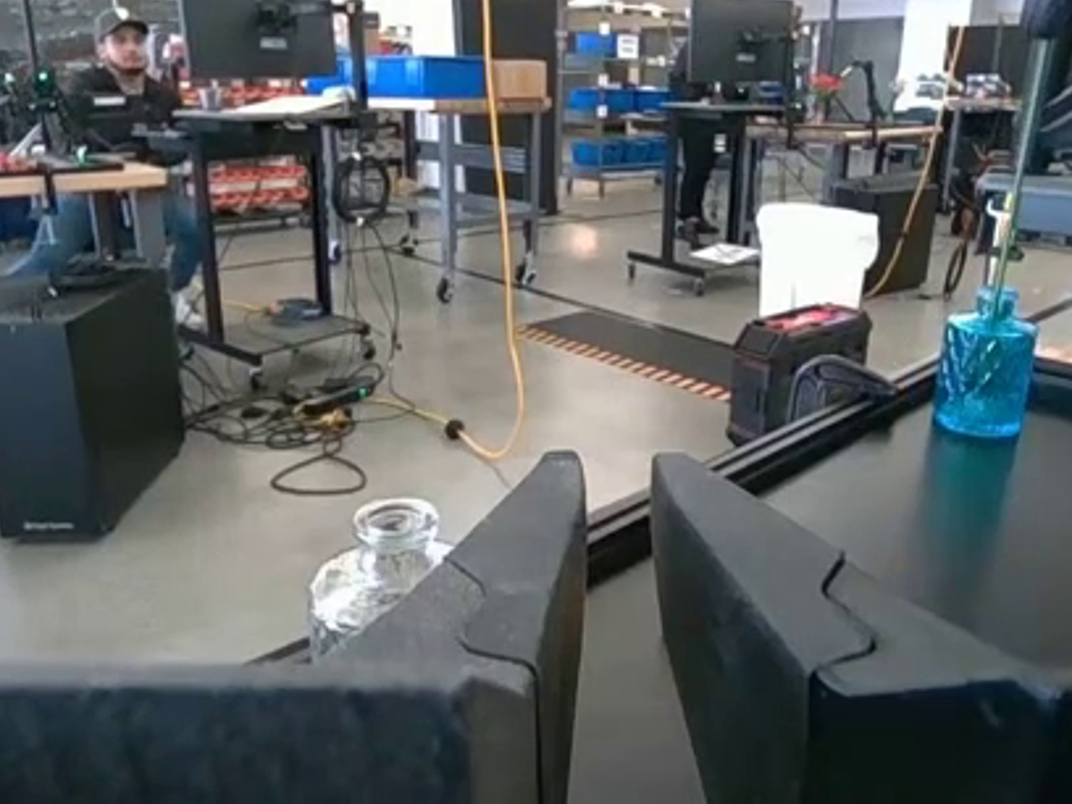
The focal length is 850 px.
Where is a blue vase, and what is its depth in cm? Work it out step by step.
Location: (983, 387)
Edge pixels: (976, 434), (996, 291)
Size in the image = sqrt((996 - 976)^2 + (434 - 291)^2) = 144 px
Physical size ≈ 10.8 cm
Distance = focal length * physical size / size in the image = 850 * 10.8 / 144 = 63.8 cm
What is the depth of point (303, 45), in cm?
308.7
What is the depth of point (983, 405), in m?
0.634
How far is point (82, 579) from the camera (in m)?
1.897
